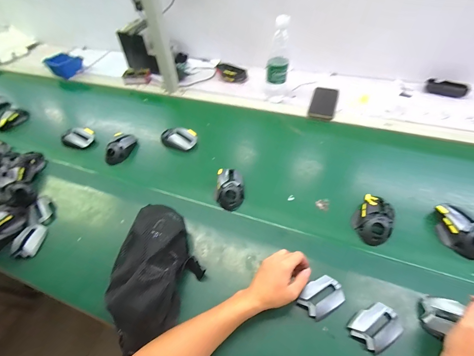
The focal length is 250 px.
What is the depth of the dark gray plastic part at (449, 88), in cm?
76.2
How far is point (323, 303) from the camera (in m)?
0.43
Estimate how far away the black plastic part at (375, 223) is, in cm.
52.1
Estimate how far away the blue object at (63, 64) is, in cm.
102.4
